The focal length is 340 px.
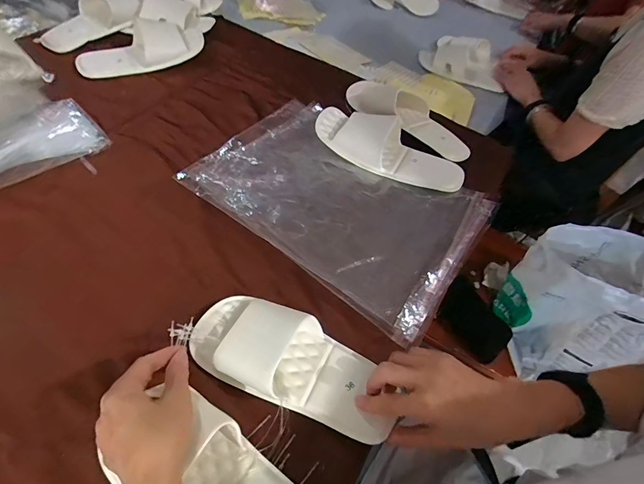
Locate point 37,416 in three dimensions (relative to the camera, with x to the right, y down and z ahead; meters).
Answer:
(-0.282, 0.173, 0.340)

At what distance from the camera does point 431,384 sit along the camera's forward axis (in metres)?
0.302

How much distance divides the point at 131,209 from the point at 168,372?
294 mm

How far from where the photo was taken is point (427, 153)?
0.613 m

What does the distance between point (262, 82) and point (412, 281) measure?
0.533 meters

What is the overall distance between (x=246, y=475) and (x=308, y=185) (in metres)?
0.380

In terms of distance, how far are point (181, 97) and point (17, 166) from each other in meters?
0.304

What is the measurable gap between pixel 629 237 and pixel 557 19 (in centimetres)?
89.2

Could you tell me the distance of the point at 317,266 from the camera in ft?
1.463

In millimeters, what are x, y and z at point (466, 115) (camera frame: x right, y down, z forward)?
(409, -358, 970)

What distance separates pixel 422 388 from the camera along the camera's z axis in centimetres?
30.5

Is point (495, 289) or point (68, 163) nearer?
point (68, 163)

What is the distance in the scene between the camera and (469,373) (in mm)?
315

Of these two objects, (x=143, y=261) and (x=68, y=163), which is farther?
(x=68, y=163)

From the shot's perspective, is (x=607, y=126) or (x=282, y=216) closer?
(x=282, y=216)

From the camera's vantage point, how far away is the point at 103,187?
20.80 inches

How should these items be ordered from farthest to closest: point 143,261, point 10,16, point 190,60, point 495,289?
point 10,16
point 495,289
point 190,60
point 143,261

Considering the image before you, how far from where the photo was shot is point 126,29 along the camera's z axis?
0.753 m

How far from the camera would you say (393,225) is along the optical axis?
503 millimetres

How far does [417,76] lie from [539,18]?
0.619 m

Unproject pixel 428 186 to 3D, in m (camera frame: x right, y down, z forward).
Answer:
(0.174, -0.091, 0.561)

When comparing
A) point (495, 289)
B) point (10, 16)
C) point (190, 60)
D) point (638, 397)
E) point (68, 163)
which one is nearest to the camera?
point (638, 397)

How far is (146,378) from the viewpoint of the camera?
0.304 meters
